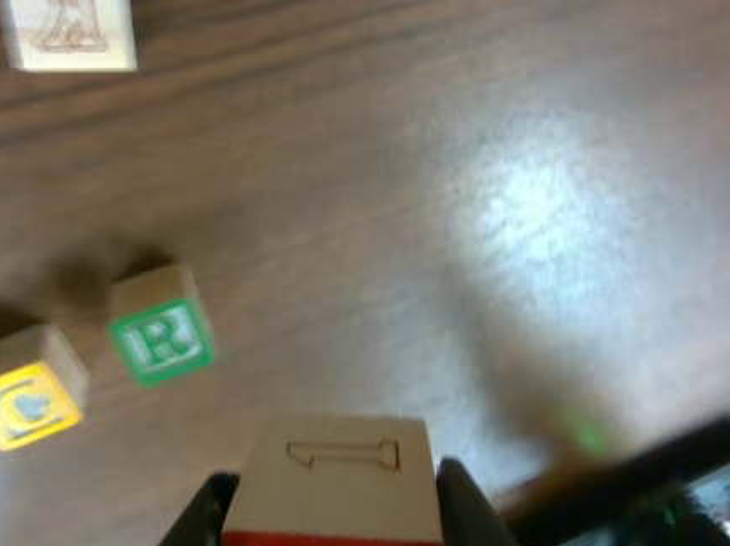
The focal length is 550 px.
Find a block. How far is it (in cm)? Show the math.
Position in the image: (331, 534)
Endpoints: (228, 513), (438, 513)
Apparent size = 438 − 228 = 210 px
Actual size ≈ 3.0 cm
Depth = focal length × actual size ÷ apparent size = 550 × 3.0 ÷ 210 = 7.9 cm
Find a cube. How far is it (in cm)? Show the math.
Position in the image: (162, 338)
Endpoints: (141, 276), (175, 377)
Apparent size = √((175 − 141)² + (377 − 276)²) = 107 px
Actual size ≈ 4.0 cm
Depth = focal length × actual size ÷ apparent size = 550 × 4.0 ÷ 107 = 20.6 cm
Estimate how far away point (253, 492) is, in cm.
8.5
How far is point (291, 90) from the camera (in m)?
0.197
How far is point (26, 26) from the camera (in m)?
0.142
